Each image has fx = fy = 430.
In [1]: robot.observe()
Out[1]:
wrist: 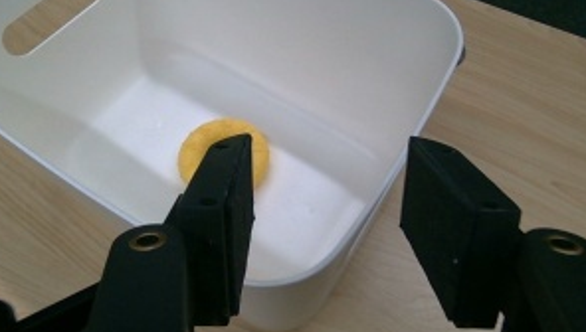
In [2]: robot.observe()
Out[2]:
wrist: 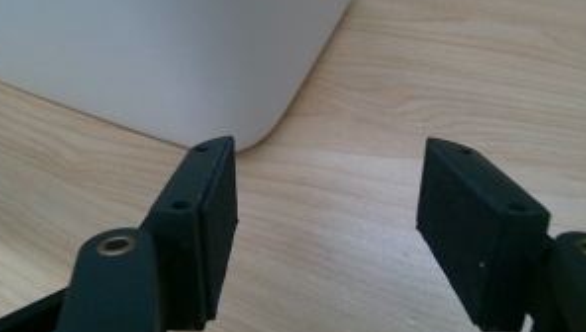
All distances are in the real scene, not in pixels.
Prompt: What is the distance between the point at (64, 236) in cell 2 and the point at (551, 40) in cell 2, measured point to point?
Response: 28.2 cm

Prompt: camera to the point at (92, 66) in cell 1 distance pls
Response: 33.6 cm

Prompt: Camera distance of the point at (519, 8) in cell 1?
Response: 131.0 cm

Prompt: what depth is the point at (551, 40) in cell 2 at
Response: 24.1 cm

